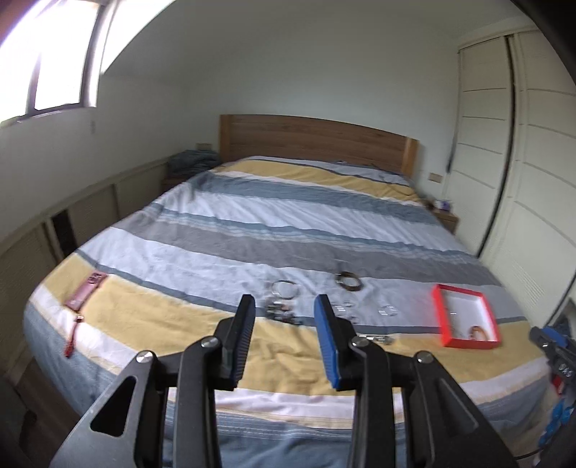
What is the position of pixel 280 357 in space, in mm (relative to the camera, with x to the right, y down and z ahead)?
(-9, 214, 372)

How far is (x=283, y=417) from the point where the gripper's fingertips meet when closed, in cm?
27.4

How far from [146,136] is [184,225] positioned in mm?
1244

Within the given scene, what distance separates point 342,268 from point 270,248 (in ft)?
0.77

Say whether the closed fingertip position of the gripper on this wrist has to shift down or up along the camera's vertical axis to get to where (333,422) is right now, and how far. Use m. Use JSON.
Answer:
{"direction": "down", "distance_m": 0.249}

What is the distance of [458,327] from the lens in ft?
1.41

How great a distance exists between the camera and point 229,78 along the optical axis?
160.6 centimetres

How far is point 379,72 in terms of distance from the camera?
144.1cm

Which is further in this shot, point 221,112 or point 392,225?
point 221,112

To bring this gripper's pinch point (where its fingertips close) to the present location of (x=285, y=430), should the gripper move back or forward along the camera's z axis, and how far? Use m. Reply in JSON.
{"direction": "forward", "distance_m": 0.102}

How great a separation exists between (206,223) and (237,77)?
1645 mm

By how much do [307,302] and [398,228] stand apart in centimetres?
69.4

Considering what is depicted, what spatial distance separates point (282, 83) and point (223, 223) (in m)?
1.56

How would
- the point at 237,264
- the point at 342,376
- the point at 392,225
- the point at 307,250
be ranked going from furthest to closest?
the point at 392,225 > the point at 307,250 > the point at 237,264 > the point at 342,376

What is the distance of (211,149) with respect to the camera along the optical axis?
196.0 centimetres

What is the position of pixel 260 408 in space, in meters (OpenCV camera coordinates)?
(-0.040, 0.265, 0.280)

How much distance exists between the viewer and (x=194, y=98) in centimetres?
169.9

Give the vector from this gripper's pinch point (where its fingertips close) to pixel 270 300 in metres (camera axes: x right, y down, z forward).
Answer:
(-0.033, 0.102, 0.375)

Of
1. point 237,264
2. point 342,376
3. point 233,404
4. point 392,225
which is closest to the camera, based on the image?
point 342,376

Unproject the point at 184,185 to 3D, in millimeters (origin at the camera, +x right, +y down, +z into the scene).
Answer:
(-571, -320, 1137)

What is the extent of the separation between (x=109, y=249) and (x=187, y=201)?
0.51 meters

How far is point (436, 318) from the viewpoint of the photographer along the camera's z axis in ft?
1.53

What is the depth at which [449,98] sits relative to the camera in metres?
1.39

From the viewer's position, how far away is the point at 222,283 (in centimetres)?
53.8

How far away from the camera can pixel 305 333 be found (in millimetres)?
426

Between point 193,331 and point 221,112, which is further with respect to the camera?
point 221,112

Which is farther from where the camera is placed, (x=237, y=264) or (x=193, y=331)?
(x=237, y=264)
